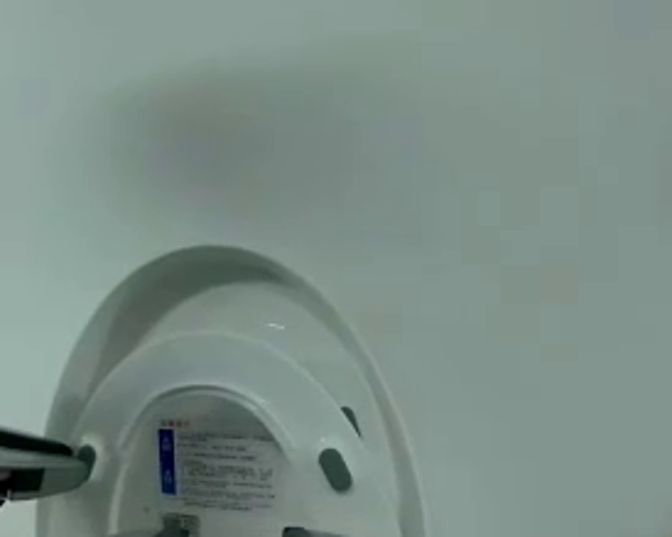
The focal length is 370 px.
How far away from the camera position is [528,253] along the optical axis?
0.42m

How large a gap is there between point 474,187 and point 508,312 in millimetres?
141

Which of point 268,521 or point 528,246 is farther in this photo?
point 528,246

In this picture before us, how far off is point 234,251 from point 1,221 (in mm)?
324

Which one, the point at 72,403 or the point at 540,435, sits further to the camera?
the point at 540,435

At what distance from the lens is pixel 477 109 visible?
442 mm

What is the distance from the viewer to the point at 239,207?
0.40m

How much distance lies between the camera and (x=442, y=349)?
406 mm

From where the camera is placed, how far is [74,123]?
37.0 centimetres

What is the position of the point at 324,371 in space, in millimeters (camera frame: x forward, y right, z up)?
(379, -9, -106)

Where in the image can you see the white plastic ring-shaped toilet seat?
(337,430)

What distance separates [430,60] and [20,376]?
2.121 feet

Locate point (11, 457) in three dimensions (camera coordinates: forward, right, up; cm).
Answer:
(17.0, -22.3, -12.6)

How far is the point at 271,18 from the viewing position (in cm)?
40.6

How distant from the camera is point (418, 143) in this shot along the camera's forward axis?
1.395ft

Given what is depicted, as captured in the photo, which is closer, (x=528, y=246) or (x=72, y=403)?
(x=72, y=403)

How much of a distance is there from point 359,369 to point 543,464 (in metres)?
0.26

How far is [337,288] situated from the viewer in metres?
0.40
